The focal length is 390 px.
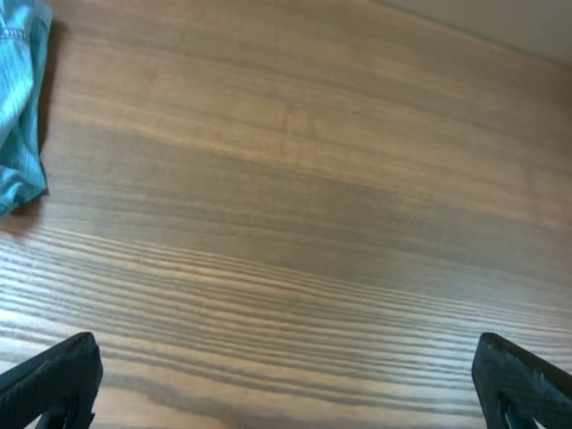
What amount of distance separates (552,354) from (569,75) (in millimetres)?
570

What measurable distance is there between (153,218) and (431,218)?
0.323 metres

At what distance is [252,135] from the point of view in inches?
17.86

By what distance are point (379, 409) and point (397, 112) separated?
0.381 metres

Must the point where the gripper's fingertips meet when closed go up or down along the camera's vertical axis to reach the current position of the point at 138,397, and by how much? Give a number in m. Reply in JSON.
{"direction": "down", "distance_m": 0.111}

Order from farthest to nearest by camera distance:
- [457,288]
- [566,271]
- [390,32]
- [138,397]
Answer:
1. [390,32]
2. [566,271]
3. [457,288]
4. [138,397]

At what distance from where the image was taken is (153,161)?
1.322ft

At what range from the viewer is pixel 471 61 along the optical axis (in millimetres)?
654

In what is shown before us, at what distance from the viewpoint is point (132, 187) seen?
0.384m

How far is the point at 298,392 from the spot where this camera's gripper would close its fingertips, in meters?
0.275

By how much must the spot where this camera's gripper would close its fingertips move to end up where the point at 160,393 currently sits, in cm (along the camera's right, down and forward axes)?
(-10.2, 11.1, 21.7)

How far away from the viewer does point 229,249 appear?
38.3 cm

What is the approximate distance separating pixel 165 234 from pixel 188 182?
0.062 meters

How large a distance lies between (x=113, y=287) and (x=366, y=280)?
0.806 ft

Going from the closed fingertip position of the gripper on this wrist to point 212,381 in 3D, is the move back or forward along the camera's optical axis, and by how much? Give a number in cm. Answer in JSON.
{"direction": "forward", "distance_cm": 23.1}

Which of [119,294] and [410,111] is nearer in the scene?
[119,294]

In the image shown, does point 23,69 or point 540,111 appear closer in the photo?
point 23,69

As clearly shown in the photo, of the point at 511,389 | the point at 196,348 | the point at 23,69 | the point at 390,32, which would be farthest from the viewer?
the point at 390,32

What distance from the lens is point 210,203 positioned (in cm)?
39.9

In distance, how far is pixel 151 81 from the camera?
449 mm

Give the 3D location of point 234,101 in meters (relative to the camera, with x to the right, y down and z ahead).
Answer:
(-0.063, -0.136, 0.469)

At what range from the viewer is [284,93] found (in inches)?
19.60

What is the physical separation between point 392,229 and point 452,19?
18.00 inches

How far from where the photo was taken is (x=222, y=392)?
12.77 inches

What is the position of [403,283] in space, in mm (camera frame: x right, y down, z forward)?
(128, 75, 421)

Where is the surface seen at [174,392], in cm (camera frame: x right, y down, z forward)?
(-9.1, 14.5, 31.5)
